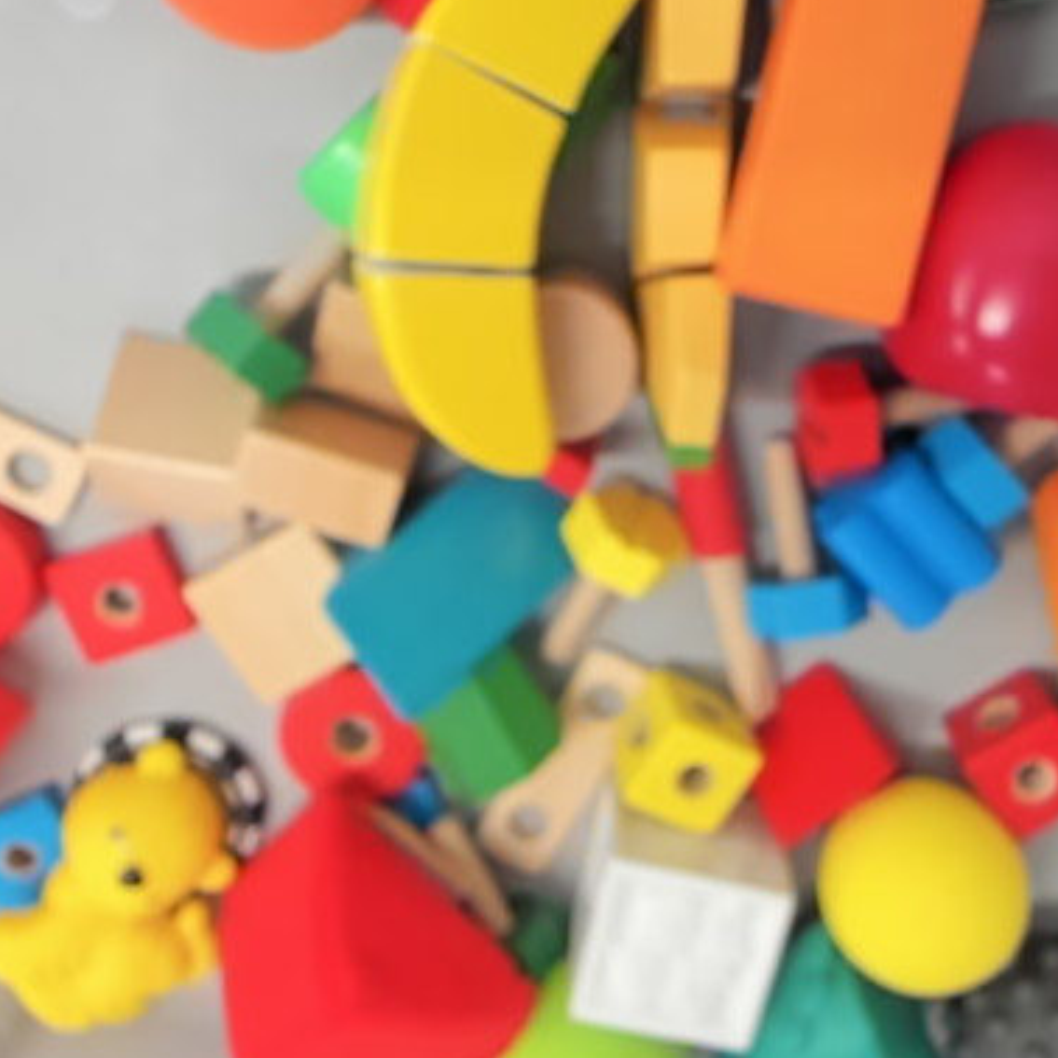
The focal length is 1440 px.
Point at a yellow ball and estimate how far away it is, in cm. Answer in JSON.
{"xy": [922, 885], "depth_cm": 40.3}
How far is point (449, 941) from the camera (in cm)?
42.3
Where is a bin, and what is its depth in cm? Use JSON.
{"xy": [43, 141], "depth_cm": 40.6}
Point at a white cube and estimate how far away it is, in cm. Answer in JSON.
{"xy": [681, 939], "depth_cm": 41.5}
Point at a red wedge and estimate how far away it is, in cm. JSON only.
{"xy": [351, 967], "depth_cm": 40.2}
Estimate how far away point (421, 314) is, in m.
0.34
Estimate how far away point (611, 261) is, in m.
0.41
